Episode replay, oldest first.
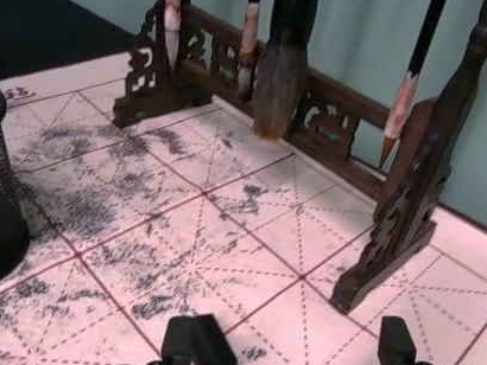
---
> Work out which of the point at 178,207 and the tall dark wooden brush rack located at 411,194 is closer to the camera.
It's the tall dark wooden brush rack located at 411,194.
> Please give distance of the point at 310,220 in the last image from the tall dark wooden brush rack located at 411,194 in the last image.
My estimate is 0.101 m.
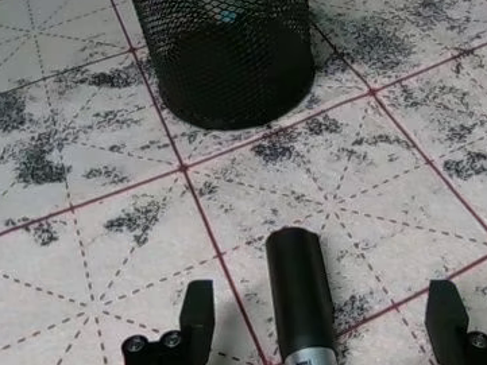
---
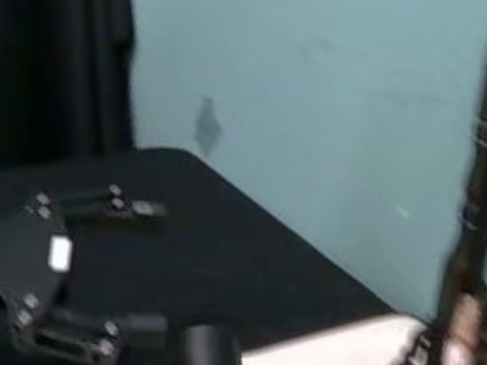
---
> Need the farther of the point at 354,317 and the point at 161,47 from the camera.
The point at 161,47 is more distant.
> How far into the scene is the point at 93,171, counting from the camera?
Around 0.803 m.
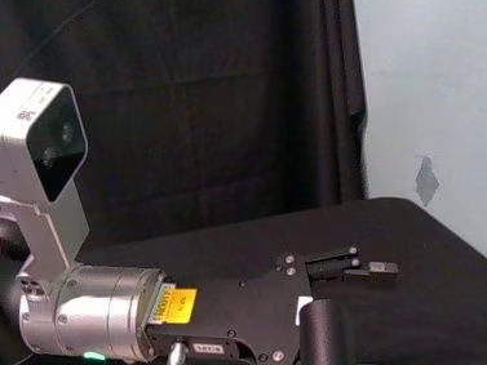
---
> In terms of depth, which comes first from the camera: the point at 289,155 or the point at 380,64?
The point at 380,64 is in front.
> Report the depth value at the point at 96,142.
Depth: 0.859 m.
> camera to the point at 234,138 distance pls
Its depth is about 0.937 m.
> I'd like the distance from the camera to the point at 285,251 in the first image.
It's roughly 0.317 m from the lens.
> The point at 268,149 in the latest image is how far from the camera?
It's roughly 0.964 m from the lens.
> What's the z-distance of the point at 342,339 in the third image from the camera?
0.510 m.
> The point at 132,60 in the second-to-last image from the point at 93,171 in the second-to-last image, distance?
Best guess: 0.274 m.
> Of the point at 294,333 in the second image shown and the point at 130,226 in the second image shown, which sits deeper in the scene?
The point at 130,226 in the second image shown, by depth.
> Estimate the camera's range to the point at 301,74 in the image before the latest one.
Approximately 0.636 m.
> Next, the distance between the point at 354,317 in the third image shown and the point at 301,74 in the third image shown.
It's about 0.227 m.
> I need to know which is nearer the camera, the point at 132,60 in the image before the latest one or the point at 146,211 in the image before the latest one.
The point at 146,211 in the image before the latest one is closer to the camera.
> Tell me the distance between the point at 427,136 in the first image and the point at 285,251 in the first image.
About 0.124 m.
